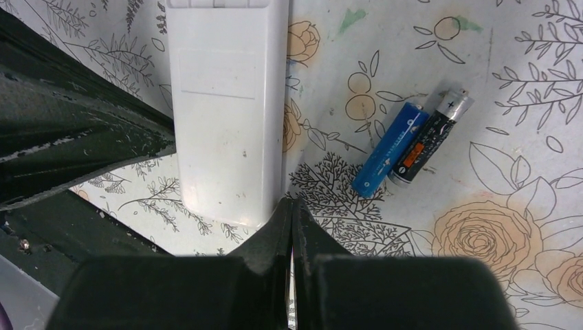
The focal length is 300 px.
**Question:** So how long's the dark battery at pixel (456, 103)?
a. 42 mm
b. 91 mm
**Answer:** a

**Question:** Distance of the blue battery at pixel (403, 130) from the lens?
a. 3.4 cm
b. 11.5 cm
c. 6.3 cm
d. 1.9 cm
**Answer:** b

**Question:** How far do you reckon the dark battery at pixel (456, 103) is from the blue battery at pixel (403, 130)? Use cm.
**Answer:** 2.0 cm.

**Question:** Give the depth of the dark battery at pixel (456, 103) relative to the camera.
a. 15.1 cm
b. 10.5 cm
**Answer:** b

